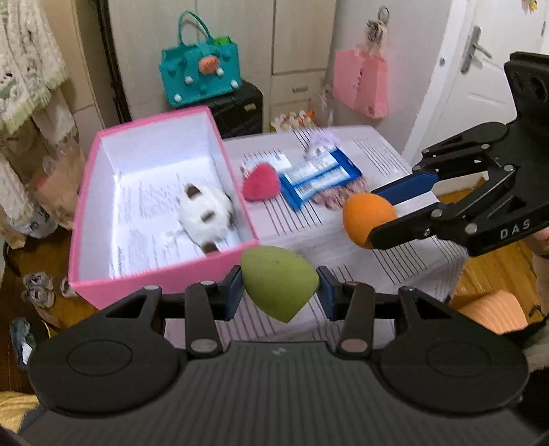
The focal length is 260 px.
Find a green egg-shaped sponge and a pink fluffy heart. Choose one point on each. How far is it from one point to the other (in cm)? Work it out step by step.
Green egg-shaped sponge: pixel (275, 278), depth ~ 13.0 cm
Pink fluffy heart: pixel (261, 182), depth ~ 38.8 cm
Gap across the image ~ 8.3 cm
Depth gap = 38.8 - 13.0 = 25.8 cm
Straight-line distance = sqrt(gap across the image**2 + depth gap**2) = sqrt(8.3**2 + 25.8**2) = 27.1 cm
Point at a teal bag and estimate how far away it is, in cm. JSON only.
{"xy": [199, 72], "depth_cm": 78.3}
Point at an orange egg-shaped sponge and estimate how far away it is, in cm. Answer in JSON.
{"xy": [364, 213], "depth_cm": 17.3}
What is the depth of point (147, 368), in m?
0.044
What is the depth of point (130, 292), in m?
0.214
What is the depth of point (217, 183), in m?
0.420
